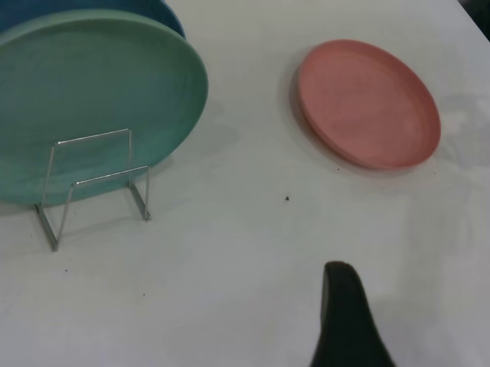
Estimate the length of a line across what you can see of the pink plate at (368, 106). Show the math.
True size ≈ 19.6 cm
Edge pixels: (307, 57), (429, 155)
Size in pixels = sqrt((429 - 307)^2 + (155 - 57)^2) = 156 px
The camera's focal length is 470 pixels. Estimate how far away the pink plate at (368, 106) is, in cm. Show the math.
Depth = focal length * true size / size in pixels = 470 * 19.6 / 156 = 59.1 cm
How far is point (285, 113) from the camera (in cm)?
56.2
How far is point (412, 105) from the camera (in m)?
0.634
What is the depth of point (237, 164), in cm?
50.3
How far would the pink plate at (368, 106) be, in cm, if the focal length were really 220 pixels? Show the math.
Depth = focal length * true size / size in pixels = 220 * 19.6 / 156 = 27.6 cm
